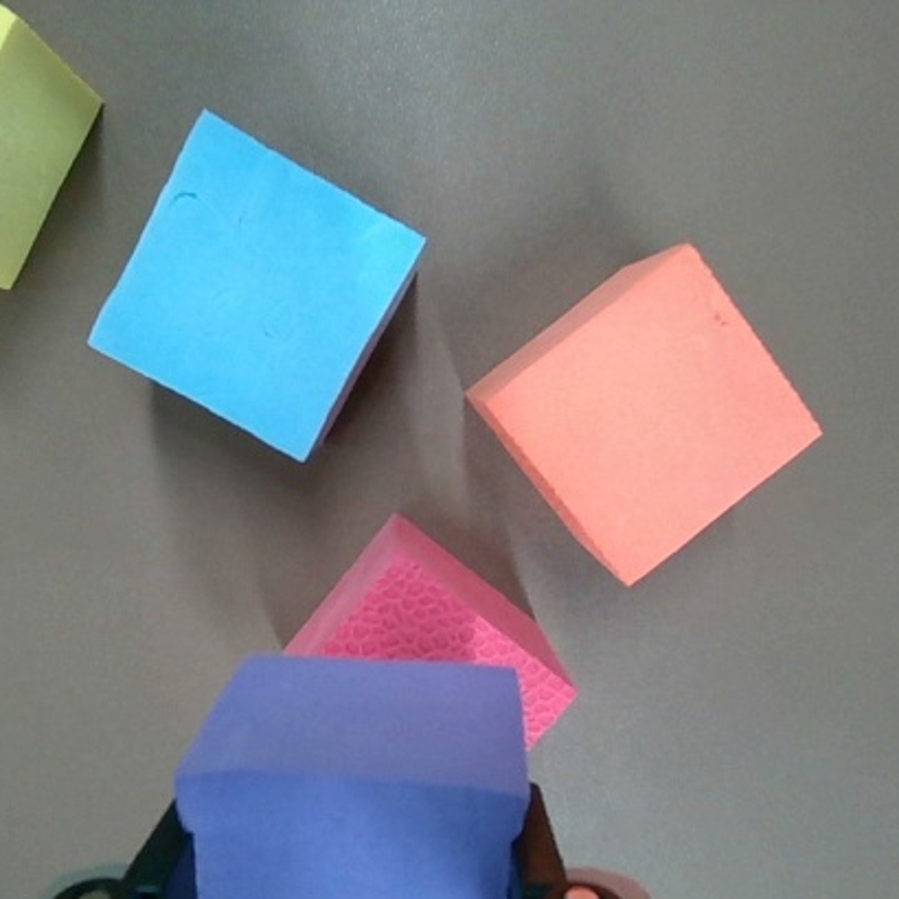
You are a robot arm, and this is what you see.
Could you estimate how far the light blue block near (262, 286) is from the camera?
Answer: 7.9 inches.
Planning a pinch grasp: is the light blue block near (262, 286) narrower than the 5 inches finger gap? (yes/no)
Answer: Yes.
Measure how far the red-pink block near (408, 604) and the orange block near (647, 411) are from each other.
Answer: 3.0 inches.
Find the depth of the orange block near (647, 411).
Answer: 8.2 inches.
